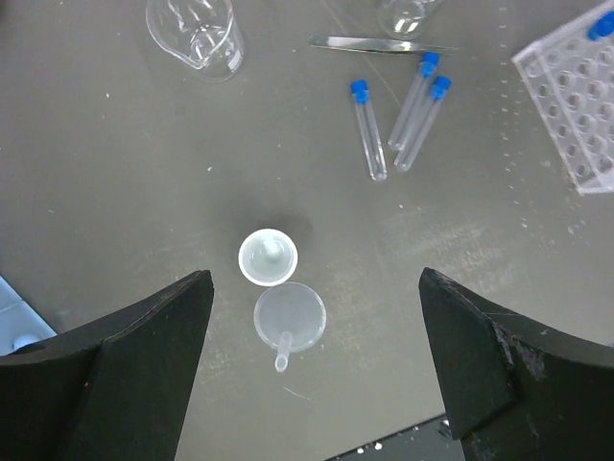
Distance from the fingertips to the small white round cup near (267,254): 15.9 centimetres.
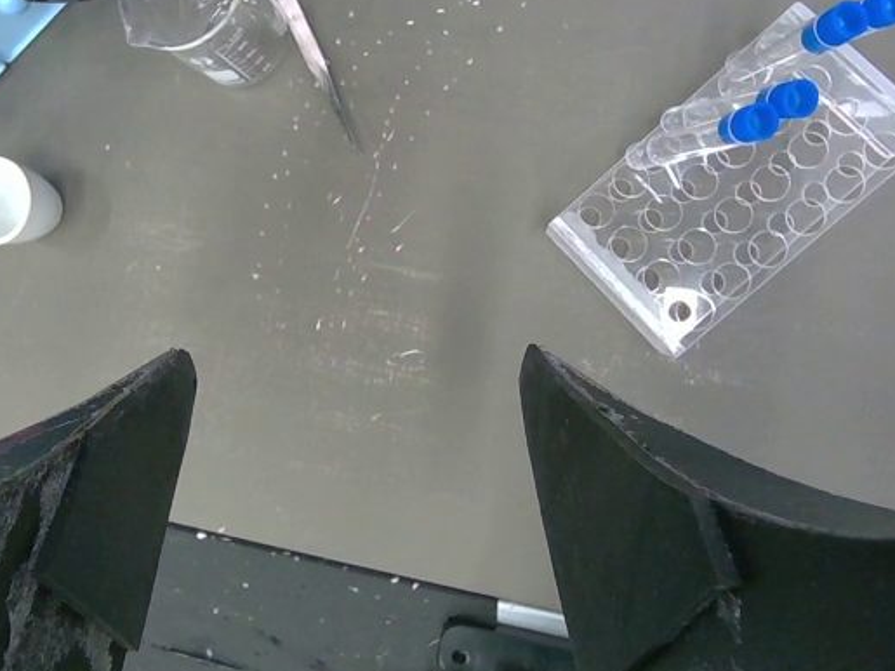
Distance from the fingertips to the small white cup: 27.4 centimetres.
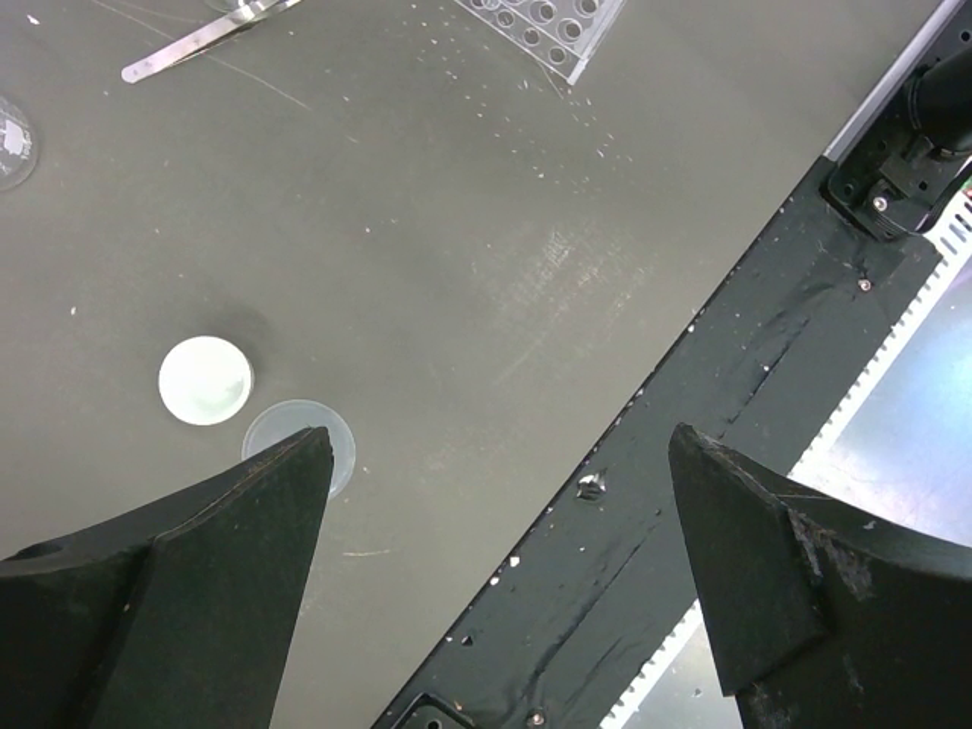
Distance from the fingertips to the tiny white round cup near (204,375): 22.1 centimetres.
